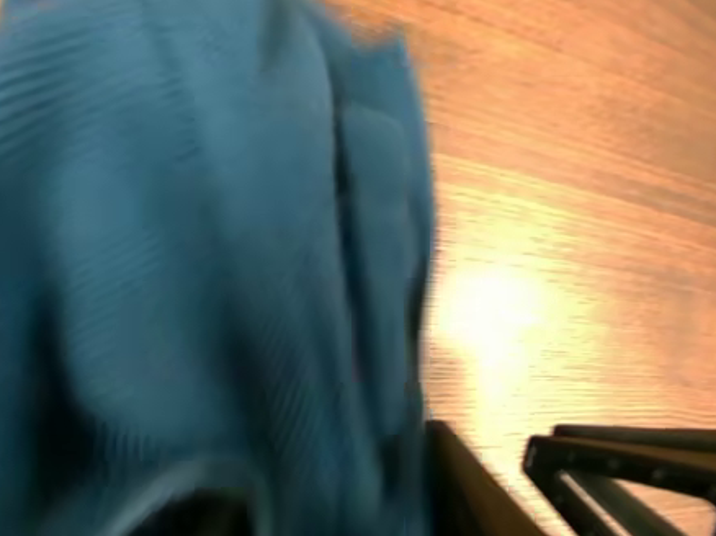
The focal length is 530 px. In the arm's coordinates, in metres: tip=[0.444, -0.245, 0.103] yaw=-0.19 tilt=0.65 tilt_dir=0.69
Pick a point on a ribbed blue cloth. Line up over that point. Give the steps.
Ribbed blue cloth: pixel (131, 218)
Where the gripper would land: (219, 357)
Error right in the picture ≈ -0.032 m
Error up in the picture ≈ 0.047 m
Picture right, in the arm's axes = (cos(yaw), sin(yaw)) = (cos(-0.19), sin(-0.19)) = (0.982, -0.189)
Picture up, in the arm's axes = (-sin(yaw), cos(yaw)) = (0.189, 0.982)
Move = error right · picture right + error up · picture up = -0.032 · (0.982, -0.189) + 0.047 · (0.189, 0.982) = (-0.023, 0.052) m
Target = tip + move = (0.444, -0.245) + (-0.023, 0.052) = (0.421, -0.193) m
Distance to move = √((-0.023)² + 0.052²) = 0.057 m
Lined up to begin with (within 0.02 m)? 0.057 ≥ 0.02, so no
